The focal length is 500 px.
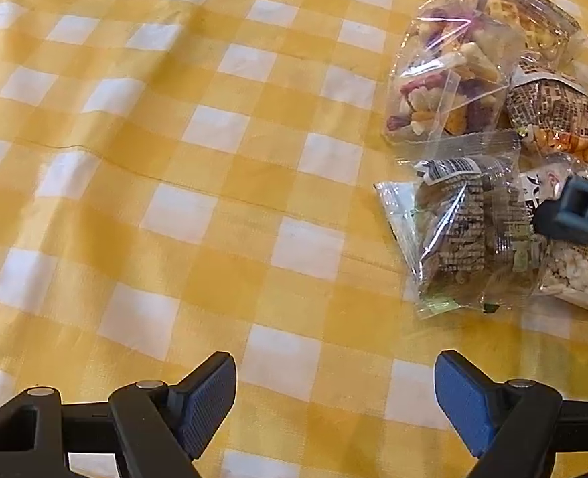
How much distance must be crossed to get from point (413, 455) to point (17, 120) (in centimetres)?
26.8

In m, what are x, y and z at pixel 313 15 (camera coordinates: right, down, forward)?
(0.011, -0.155, 0.322)

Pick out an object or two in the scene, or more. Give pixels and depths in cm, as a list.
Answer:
- yellow checked tablecloth (78,118): 25.2 cm

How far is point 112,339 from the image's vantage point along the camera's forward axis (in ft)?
0.647

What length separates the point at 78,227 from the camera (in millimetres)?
218

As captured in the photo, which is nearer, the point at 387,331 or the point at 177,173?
the point at 387,331

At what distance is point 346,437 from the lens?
0.633 ft

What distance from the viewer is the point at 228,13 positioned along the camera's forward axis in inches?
12.27

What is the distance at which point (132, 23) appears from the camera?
0.297 meters

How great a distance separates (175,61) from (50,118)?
0.082m

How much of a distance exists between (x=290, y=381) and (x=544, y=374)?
124 mm

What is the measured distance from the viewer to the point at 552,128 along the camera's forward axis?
0.876 ft

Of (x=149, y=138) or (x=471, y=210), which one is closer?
(x=471, y=210)

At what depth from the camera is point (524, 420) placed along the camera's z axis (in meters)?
0.079

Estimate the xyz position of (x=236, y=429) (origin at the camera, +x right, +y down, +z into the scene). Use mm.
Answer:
(-24, 76, 189)

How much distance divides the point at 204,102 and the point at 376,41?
129mm

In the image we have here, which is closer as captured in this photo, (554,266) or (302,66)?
(554,266)

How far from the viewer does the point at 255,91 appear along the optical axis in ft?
0.913
